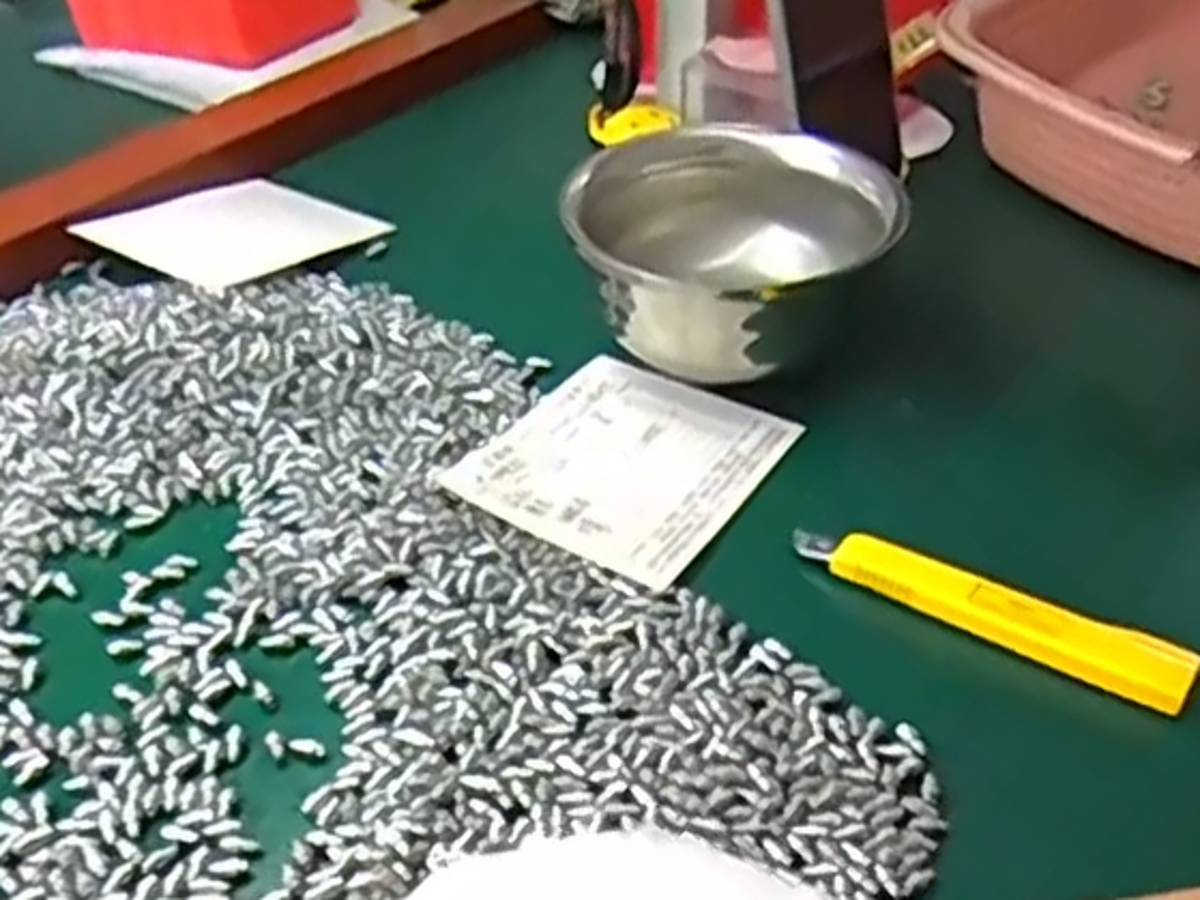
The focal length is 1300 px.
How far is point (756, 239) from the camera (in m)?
0.48
